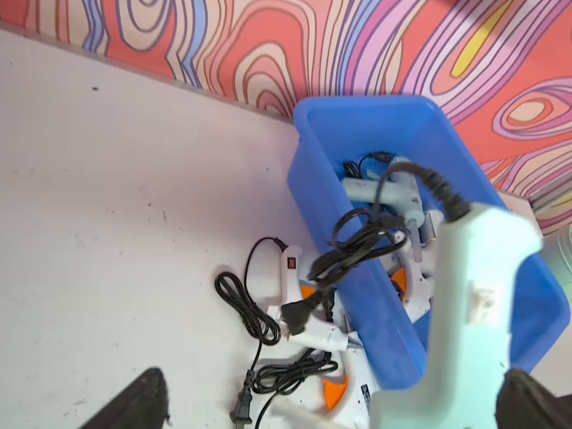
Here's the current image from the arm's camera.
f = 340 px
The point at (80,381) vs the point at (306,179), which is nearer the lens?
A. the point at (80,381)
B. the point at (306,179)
A.
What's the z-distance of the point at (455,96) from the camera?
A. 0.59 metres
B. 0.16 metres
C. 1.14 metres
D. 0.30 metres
A.
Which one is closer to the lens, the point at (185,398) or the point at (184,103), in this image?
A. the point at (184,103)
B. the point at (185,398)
B.
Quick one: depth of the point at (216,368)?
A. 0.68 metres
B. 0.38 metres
B.
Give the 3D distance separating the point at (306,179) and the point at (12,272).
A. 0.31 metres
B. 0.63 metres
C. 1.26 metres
A.
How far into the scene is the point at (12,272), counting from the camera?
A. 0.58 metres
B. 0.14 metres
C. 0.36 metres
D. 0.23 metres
C.
